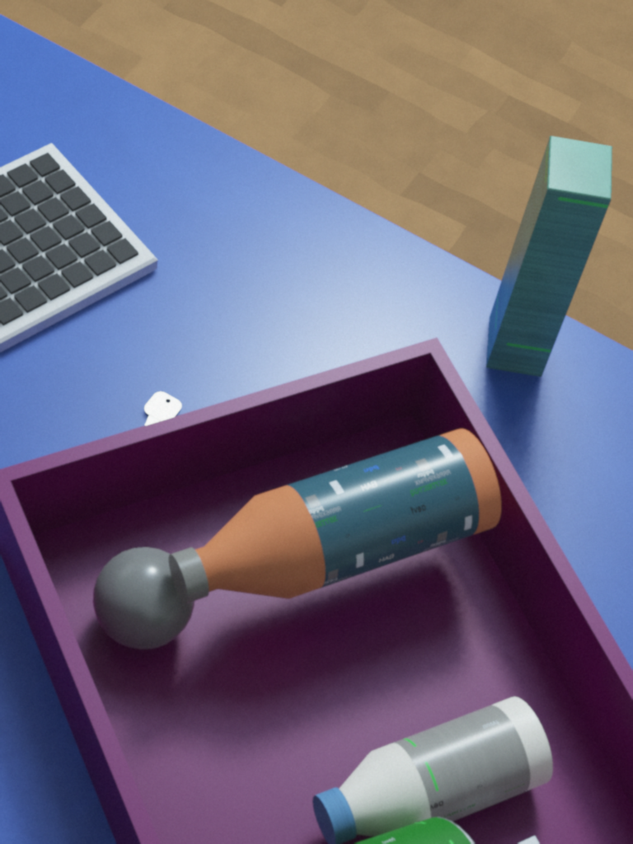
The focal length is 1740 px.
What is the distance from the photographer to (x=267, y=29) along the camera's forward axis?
8.124 ft

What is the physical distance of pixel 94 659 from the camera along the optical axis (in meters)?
1.047

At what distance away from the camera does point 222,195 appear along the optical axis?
126.9 cm

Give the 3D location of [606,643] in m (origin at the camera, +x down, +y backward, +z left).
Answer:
(0.129, -1.013, -0.169)

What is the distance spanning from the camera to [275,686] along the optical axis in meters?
1.051

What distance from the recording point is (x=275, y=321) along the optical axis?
1.210 meters

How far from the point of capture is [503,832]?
1.017 m

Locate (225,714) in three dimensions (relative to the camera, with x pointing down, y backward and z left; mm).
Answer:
(174, -1037, 54)

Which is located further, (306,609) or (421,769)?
(306,609)

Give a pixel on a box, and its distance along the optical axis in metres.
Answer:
[549, 254], 1.105 metres

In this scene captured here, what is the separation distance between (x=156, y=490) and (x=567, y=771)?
30.9 centimetres

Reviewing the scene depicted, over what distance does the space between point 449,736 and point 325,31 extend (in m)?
1.669

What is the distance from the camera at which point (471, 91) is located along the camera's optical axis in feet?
8.060

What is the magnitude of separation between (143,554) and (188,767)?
127 millimetres

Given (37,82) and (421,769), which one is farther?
(37,82)

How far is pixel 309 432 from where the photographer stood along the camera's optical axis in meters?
1.134

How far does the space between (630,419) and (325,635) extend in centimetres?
28.0
